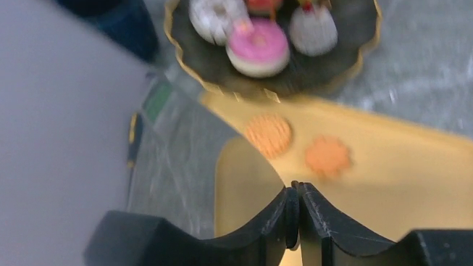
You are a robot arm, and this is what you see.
> Should the dark gold-rimmed three-tier stand at column 314, row 74 be moved right or left so that it lands in the horizontal middle of the photo?
left
> Would you say the pink donut at column 258, row 46 is wider than 4 inches?
no
